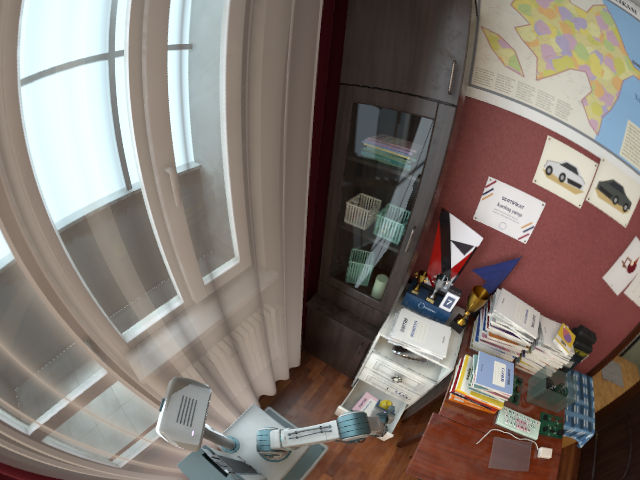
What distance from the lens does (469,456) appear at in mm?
575

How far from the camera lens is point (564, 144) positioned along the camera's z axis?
1.989 feet

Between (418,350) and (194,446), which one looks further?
(418,350)

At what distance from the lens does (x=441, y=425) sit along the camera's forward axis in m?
0.712

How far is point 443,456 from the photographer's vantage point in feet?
1.965

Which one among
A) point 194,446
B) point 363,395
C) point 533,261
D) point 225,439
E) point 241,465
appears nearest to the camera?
point 194,446

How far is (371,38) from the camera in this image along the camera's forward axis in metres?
0.643

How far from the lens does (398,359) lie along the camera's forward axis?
3.759 ft

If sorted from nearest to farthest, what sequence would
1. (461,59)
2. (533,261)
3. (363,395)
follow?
1. (461,59)
2. (533,261)
3. (363,395)

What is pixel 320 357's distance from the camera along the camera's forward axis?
1636 millimetres

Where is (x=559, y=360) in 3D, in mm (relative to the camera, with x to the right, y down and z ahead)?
(1198, 603, 702)

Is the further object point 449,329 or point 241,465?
point 449,329

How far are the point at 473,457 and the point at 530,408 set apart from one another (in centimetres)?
43.7

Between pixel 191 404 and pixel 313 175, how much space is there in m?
0.923

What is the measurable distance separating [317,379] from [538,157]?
1865 millimetres

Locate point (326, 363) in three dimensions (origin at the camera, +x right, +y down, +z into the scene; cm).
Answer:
(4.7, 89.5, 163.2)

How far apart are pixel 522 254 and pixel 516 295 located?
258 mm

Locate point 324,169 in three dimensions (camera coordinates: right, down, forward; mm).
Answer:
(22, -338, 1148)

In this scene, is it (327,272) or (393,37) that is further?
(327,272)

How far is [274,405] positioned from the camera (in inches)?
54.43

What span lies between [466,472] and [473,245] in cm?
100.3

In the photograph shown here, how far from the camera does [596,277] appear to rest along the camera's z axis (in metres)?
0.667

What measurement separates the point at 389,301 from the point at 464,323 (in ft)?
1.469
